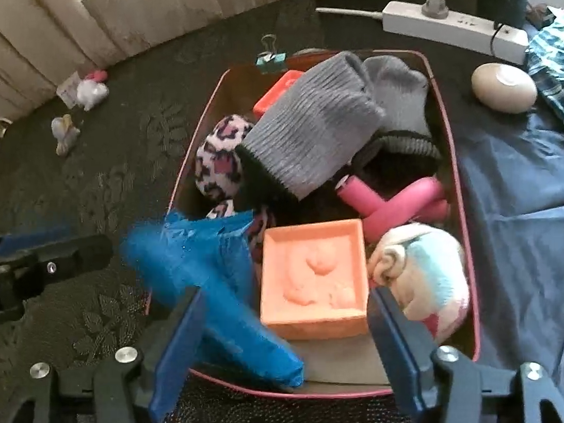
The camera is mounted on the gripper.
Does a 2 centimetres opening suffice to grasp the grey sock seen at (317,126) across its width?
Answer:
nope
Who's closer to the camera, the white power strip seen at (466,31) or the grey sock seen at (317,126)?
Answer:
the grey sock
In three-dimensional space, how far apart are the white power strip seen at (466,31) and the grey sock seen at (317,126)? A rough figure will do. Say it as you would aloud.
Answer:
twenty-eight centimetres
